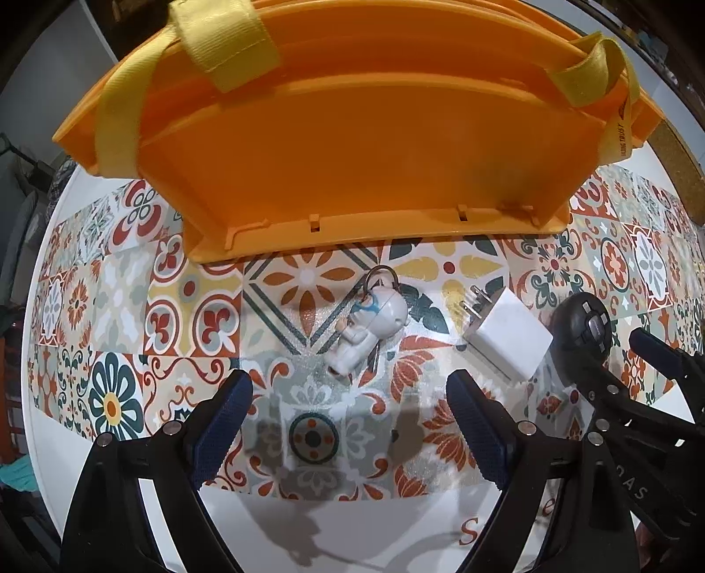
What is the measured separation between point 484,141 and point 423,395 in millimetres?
137

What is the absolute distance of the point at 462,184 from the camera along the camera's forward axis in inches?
5.32

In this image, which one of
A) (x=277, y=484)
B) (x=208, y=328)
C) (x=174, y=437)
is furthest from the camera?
(x=208, y=328)

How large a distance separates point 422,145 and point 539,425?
0.181m

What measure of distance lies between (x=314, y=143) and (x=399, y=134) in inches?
1.37

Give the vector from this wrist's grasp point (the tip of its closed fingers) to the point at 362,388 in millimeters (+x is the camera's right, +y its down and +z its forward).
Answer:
(8, 16, 20)

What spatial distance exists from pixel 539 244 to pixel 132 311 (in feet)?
1.093

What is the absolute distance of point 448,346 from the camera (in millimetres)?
154

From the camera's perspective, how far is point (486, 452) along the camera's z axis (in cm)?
7.0

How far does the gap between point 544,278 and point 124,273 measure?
352mm

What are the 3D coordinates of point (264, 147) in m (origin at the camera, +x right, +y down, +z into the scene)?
(-0.034, -0.062, 0.094)

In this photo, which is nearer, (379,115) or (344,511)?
(379,115)

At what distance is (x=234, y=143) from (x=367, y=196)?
0.081 m

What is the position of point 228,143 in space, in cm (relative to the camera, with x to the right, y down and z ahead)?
(-4.7, -6.1, 8.6)

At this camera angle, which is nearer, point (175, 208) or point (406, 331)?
point (175, 208)

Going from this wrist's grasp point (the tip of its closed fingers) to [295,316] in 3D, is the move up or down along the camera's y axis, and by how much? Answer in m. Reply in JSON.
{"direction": "up", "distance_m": 0.025}

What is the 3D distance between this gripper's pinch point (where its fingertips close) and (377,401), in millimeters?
34

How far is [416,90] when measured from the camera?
67 millimetres

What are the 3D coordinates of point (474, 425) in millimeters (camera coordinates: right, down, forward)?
(44, 45, 81)

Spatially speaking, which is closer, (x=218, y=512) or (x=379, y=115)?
(x=379, y=115)

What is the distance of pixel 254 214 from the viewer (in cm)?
15.2

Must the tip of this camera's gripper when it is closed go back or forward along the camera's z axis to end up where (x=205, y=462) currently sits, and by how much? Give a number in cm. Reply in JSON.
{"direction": "back", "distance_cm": 6.6}

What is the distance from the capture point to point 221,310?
169 millimetres

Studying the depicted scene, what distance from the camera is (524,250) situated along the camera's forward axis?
167mm

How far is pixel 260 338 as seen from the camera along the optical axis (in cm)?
16.2

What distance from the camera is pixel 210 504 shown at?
0.131 metres

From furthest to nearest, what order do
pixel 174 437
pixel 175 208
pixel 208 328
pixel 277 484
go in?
pixel 208 328, pixel 277 484, pixel 175 208, pixel 174 437
